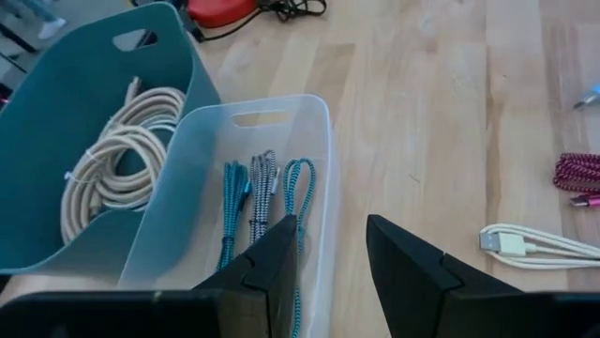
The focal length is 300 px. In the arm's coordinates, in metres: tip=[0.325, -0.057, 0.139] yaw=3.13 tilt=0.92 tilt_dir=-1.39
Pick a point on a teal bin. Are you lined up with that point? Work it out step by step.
Teal bin: pixel (67, 98)
Spot straight below the gripper: (365, 293)
Gap right in the picture ~ -0.328 m
Gap up in the picture ~ 0.228 m
Picture right, in the arm's axes = (cos(yaw), sin(yaw)) = (cos(3.13), sin(3.13)) = (-1.000, 0.012)
Picture up, in the arm's axes = (-sin(yaw), cos(yaw)) = (-0.012, -1.000)
Move = gap right * picture right + gap up * picture up = -0.328 * (-1.000, 0.012) + 0.228 * (-0.012, -1.000) = (0.325, -0.232) m
New position = tip + move = (0.325, -0.057) + (0.325, -0.232) = (0.650, -0.289) m
Length of the move = sqrt(0.325**2 + (-0.232)**2) = 0.399 m
Lined up (within 0.02 m)? 0.399 >= 0.02, so no
